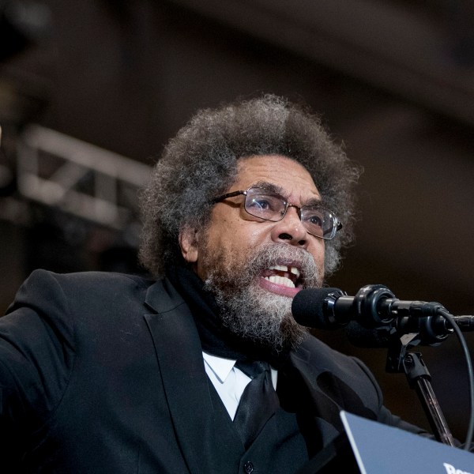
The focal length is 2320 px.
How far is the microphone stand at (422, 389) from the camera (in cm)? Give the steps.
Opposite edges: (406, 333), (444, 444)
True size ≈ 13.2 cm
Apparent size = √((444 − 406)² + (444 − 333)²) = 117 px
Distance = focal length × true size / apparent size = 2320 × 13.2 / 117 = 261.7 cm
